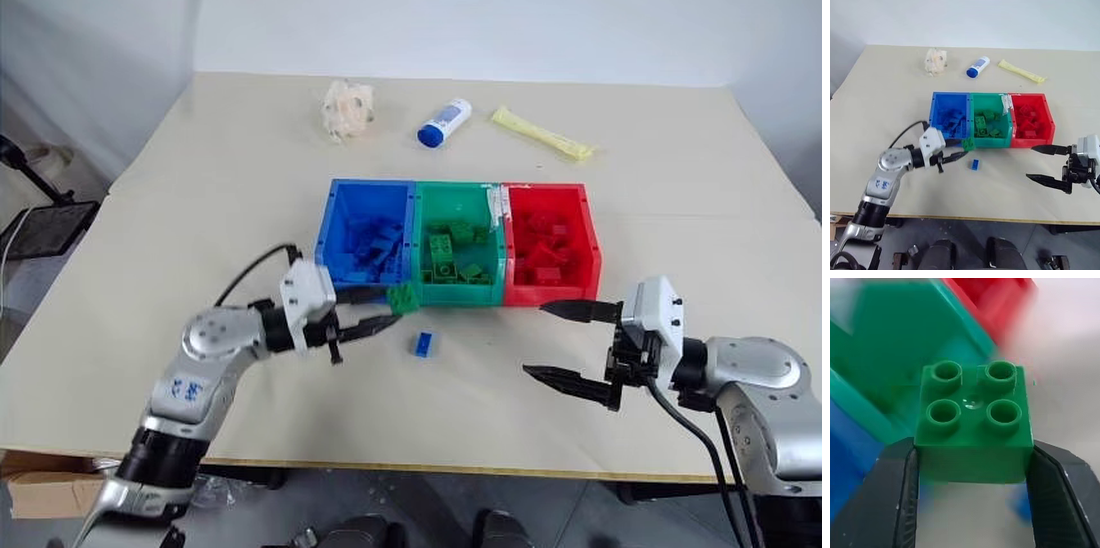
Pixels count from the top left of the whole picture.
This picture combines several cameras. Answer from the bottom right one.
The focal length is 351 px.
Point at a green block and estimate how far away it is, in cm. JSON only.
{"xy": [976, 419], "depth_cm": 10.1}
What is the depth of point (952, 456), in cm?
9.9
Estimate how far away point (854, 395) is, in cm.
15.7
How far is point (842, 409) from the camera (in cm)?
14.7
